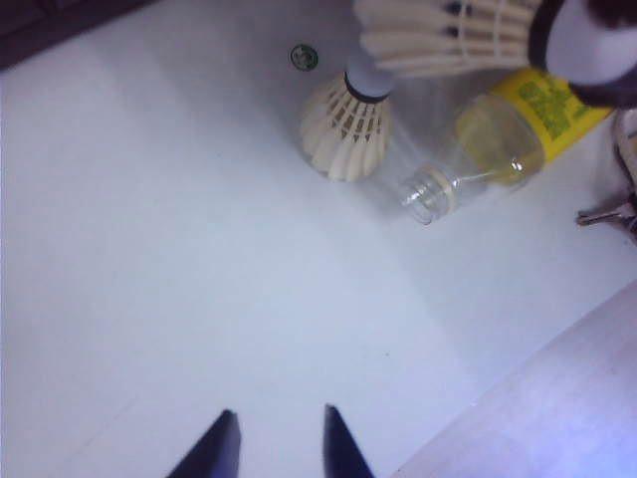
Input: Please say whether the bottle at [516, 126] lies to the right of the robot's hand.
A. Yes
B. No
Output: A
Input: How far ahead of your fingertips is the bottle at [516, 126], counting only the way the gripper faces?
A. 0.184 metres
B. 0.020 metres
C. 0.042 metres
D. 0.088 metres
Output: A
